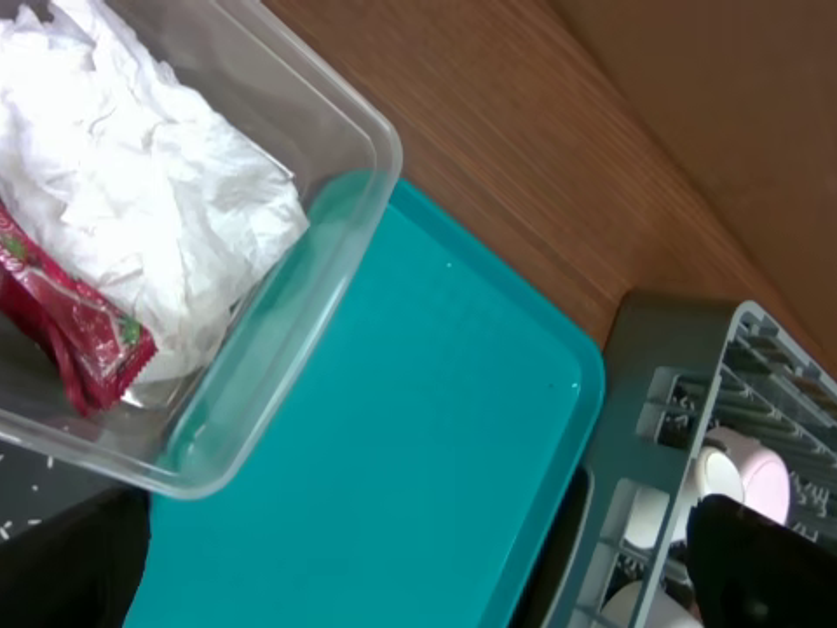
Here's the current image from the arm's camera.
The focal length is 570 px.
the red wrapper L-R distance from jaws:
147 millimetres left.
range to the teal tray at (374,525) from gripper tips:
317 millimetres.
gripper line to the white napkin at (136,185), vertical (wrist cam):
10 millimetres up.
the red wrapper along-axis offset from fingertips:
153 millimetres.
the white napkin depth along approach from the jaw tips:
196 millimetres.
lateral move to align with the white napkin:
135 millimetres left.
